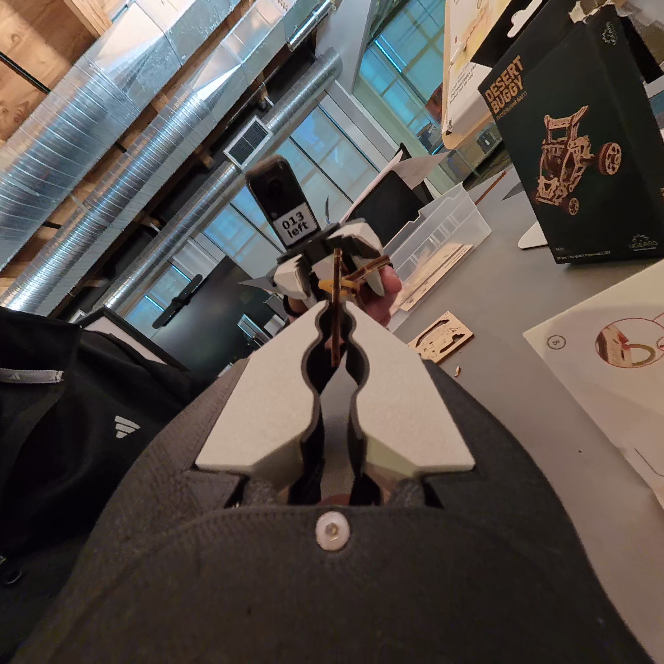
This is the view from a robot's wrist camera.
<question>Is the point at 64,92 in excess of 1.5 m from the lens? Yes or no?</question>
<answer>yes</answer>
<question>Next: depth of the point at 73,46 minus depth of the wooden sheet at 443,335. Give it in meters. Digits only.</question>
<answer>1.95</answer>
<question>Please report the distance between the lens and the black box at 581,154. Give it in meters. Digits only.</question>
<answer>0.21</answer>
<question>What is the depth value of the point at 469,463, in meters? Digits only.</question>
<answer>0.06</answer>
